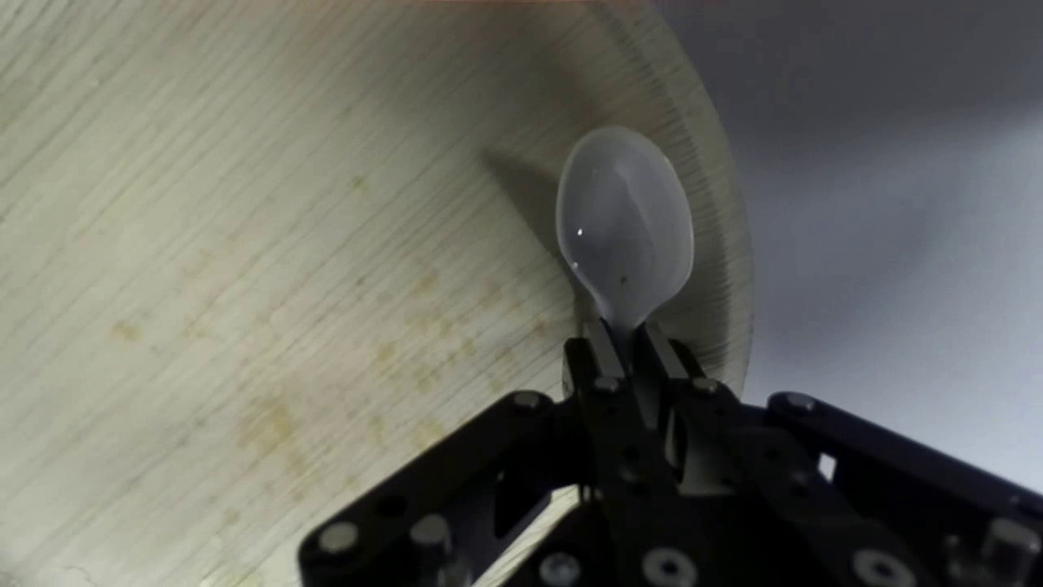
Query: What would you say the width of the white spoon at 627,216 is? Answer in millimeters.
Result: Around 40 millimeters across.
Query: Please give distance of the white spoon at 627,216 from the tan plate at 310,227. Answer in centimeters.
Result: The distance is about 9.8 centimeters.
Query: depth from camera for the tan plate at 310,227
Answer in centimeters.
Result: I'd say 17.6 centimeters.
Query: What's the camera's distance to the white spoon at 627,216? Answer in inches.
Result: Approximately 6.4 inches.
